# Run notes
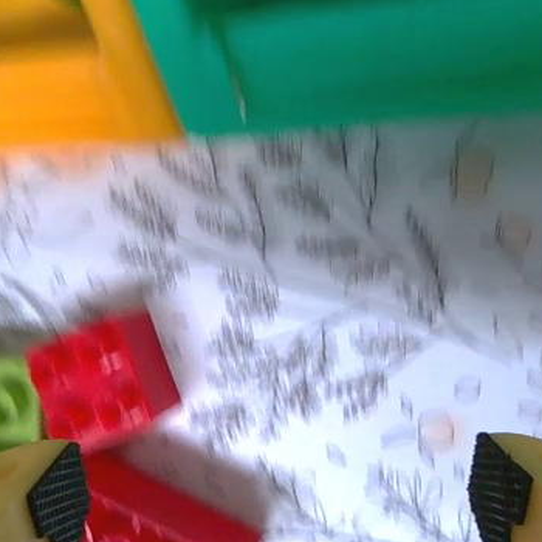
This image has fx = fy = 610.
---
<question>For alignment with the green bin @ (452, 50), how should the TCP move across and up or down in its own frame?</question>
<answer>3.6 centimetres to the right and 5.4 centimetres up in the gripper frame.</answer>
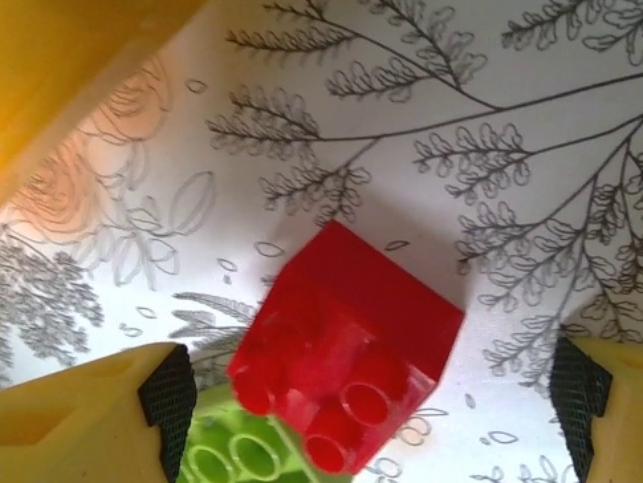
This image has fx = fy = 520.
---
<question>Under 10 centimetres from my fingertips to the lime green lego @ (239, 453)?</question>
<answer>yep</answer>
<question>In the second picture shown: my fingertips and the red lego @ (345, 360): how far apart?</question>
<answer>Something like 0.7 centimetres.</answer>
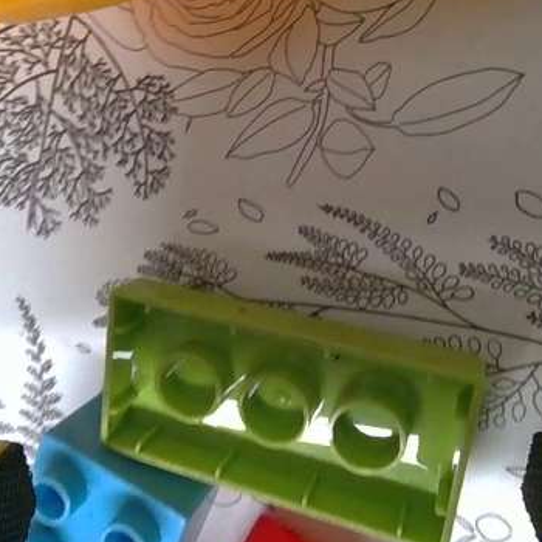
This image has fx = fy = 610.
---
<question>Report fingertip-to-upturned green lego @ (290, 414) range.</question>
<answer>I'd put it at 1.3 centimetres.</answer>
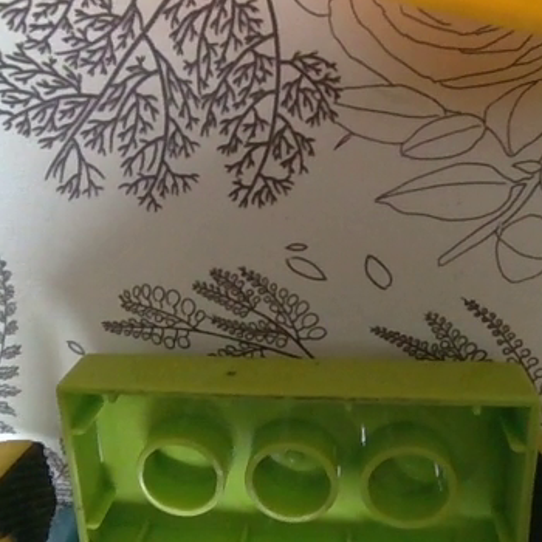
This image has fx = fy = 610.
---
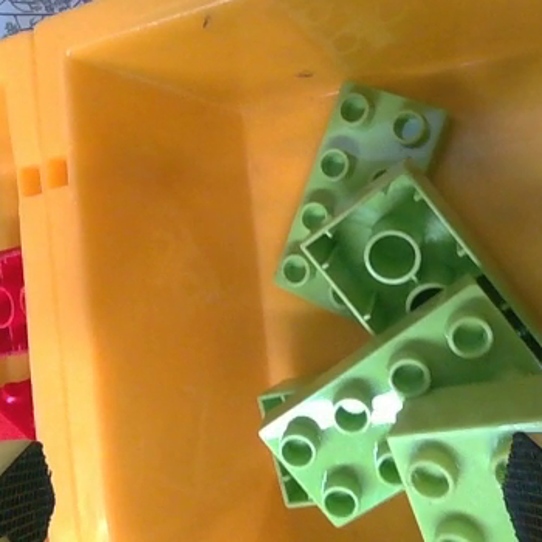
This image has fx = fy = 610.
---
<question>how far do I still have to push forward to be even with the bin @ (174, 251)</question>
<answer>7.0 centimetres along the approach axis.</answer>
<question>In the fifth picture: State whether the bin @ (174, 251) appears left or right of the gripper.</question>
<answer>Looks like left.</answer>
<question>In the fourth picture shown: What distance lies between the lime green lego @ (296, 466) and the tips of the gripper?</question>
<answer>0.5 centimetres from the fingertips.</answer>
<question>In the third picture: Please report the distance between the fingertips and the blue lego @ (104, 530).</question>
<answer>3.8 centimetres from the fingertips.</answer>
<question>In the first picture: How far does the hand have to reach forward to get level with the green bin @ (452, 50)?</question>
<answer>Something like 5.5 centimetres.</answer>
